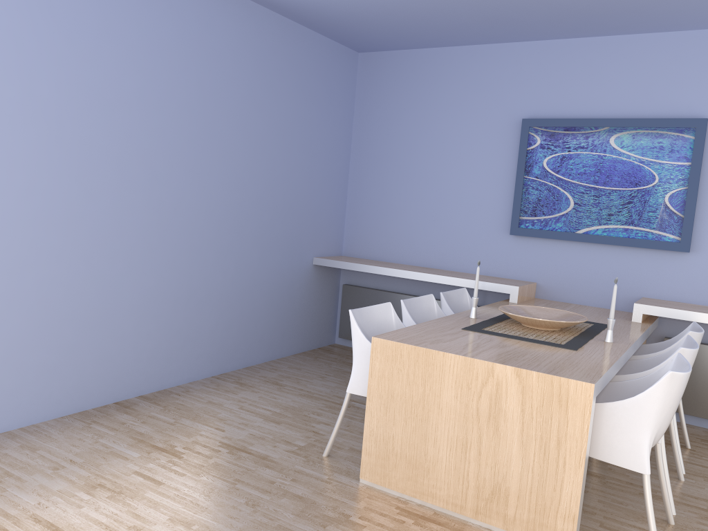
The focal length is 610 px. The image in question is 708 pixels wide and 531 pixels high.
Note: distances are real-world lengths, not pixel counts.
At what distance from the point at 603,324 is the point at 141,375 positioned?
2.92 m

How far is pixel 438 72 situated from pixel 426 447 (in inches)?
136

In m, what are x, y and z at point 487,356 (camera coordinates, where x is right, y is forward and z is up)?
(0.58, 2.69, -0.40)

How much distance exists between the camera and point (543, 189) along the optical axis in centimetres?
468

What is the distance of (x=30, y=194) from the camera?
3161 millimetres

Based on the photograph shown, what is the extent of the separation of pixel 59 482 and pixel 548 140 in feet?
12.7

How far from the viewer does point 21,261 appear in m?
3.17

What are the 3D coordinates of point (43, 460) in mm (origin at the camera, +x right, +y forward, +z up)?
(-1473, 2912, -928)

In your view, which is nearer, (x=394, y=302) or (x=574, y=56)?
(x=574, y=56)

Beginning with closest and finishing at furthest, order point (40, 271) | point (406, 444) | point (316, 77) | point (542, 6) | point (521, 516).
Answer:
point (521, 516) < point (406, 444) < point (40, 271) < point (542, 6) < point (316, 77)

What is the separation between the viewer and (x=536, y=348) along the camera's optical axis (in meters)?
2.93

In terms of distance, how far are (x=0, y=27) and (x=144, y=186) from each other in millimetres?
1125

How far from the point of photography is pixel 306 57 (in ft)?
16.2

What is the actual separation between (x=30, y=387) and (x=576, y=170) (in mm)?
3856

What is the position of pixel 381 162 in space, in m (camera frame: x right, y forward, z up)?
(0.24, 5.49, 0.93)

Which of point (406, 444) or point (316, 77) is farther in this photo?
point (316, 77)

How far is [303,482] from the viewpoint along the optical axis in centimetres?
292

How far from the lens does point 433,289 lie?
5276mm

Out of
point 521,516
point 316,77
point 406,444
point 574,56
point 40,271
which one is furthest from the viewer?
point 316,77

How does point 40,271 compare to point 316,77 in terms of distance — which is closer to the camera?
point 40,271

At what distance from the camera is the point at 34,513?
245 cm

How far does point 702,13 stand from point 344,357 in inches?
142

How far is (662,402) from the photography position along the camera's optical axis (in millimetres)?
2416
